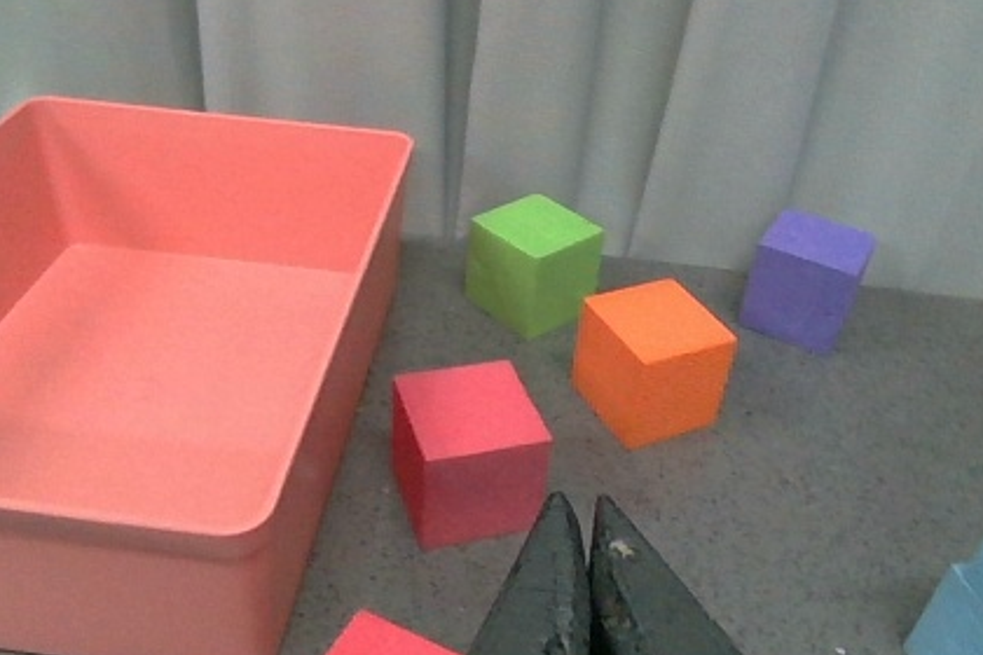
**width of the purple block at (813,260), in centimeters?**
6.2 centimeters.

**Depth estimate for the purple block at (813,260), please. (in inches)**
22.1 inches.

